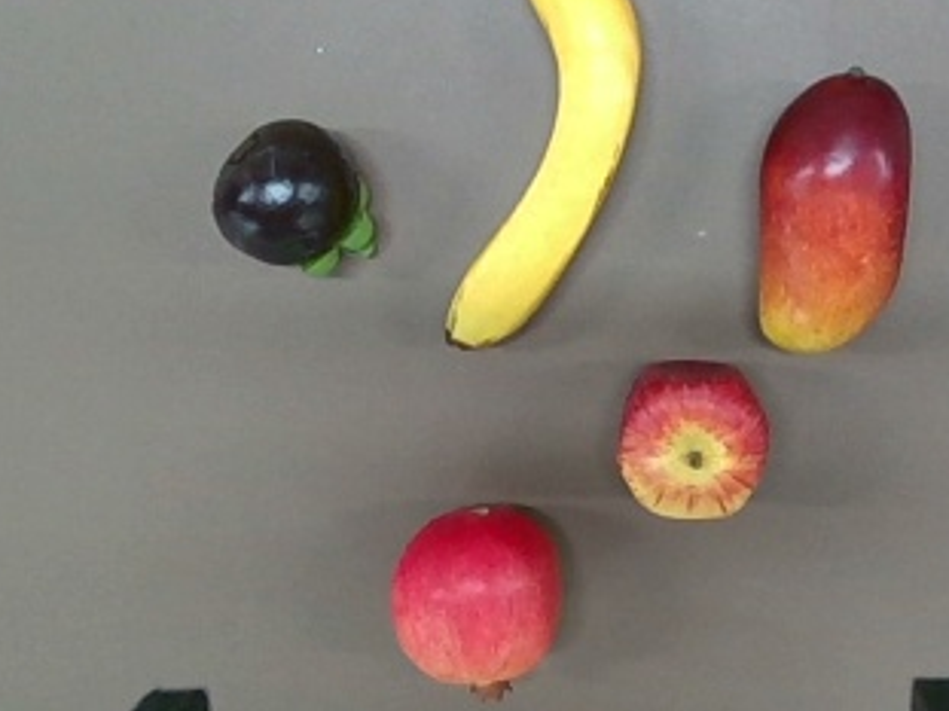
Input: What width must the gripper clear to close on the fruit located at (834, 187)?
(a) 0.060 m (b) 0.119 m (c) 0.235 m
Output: (a) 0.060 m
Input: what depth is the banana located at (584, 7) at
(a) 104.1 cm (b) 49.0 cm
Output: (b) 49.0 cm
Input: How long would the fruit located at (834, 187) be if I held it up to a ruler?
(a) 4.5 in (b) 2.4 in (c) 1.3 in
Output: (a) 4.5 in
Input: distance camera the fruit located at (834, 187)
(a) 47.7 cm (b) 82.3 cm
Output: (a) 47.7 cm
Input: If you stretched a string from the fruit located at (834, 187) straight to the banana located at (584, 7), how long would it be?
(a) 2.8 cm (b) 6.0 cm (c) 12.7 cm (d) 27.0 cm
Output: (c) 12.7 cm
